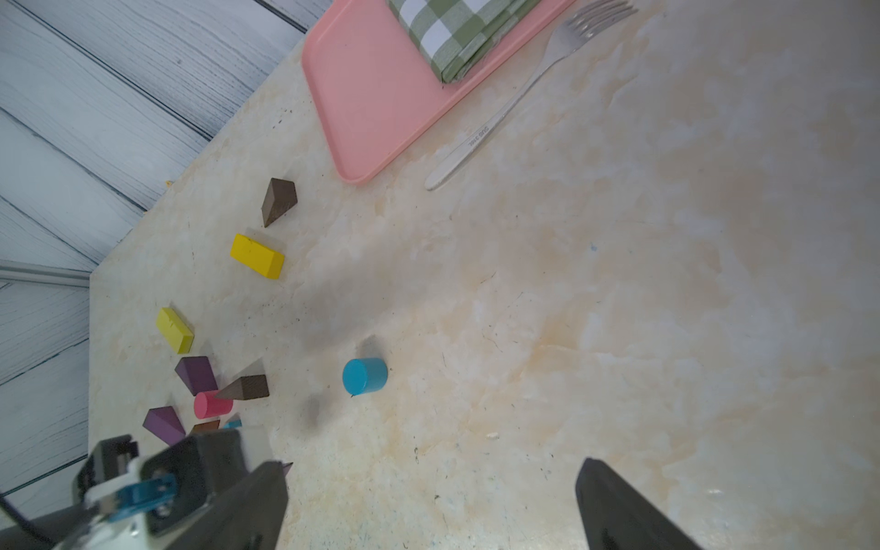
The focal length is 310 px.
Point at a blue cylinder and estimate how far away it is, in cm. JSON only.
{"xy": [365, 373], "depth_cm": 26.2}
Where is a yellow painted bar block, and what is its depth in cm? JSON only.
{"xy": [175, 331], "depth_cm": 45.3}
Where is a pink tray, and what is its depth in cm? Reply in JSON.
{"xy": [380, 96], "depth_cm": 32.3}
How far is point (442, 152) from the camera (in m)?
0.284
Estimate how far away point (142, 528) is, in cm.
14.7
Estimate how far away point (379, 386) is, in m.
0.282
